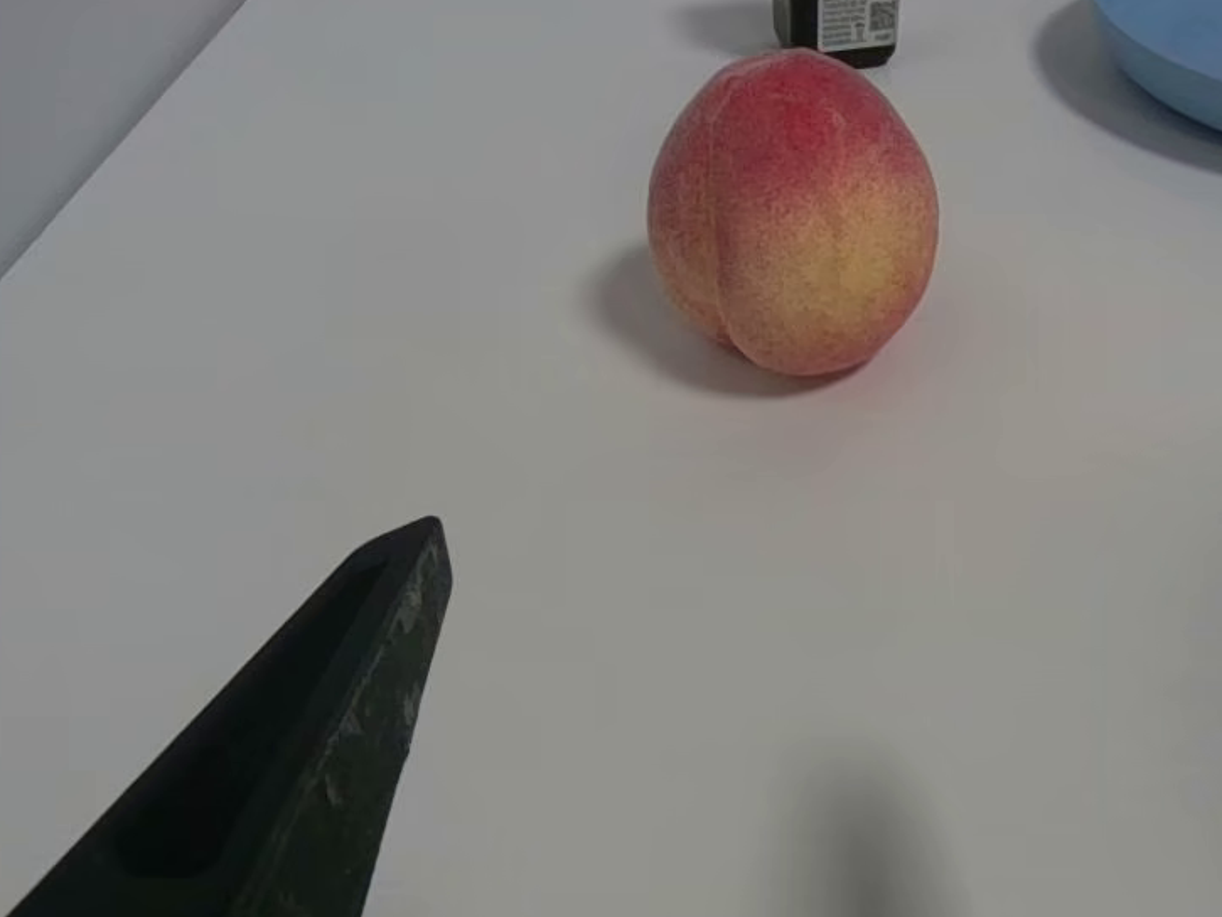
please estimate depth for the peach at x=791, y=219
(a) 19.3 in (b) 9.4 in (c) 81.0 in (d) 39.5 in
b
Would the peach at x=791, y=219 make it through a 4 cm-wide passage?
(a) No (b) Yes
a
